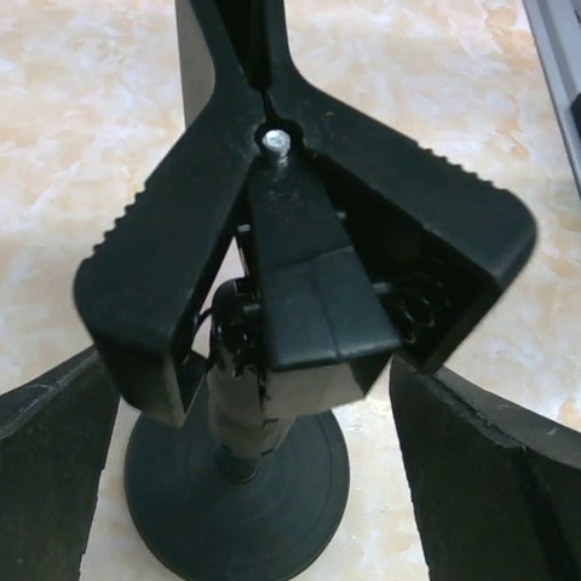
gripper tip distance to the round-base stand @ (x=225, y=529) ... 12.7 centimetres.
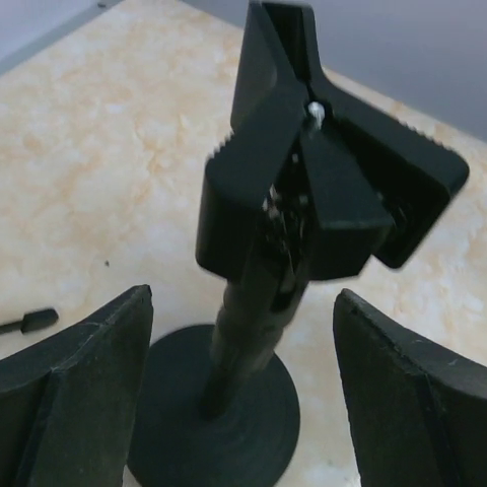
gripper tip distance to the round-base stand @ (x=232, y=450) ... 13.5 centimetres.
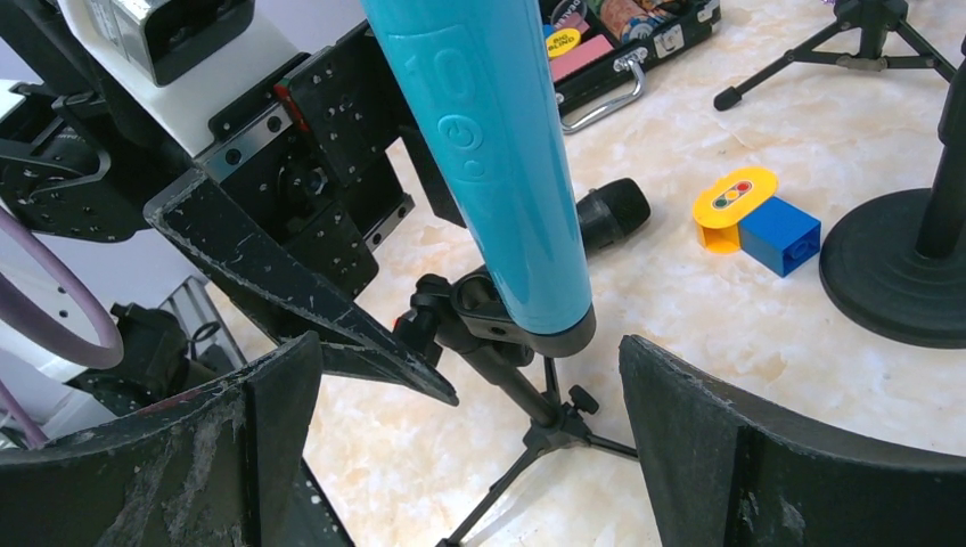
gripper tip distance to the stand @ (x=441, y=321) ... 6.1 centimetres.
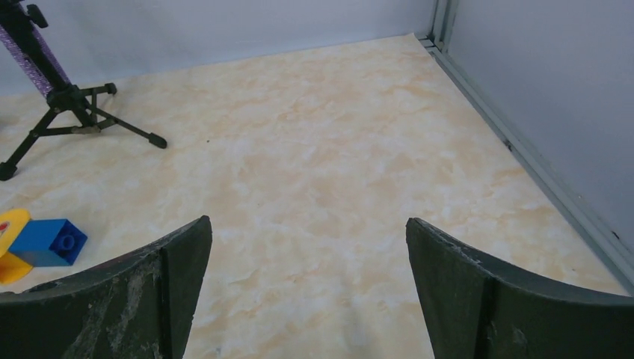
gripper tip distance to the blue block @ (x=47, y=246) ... 26.4 centimetres.
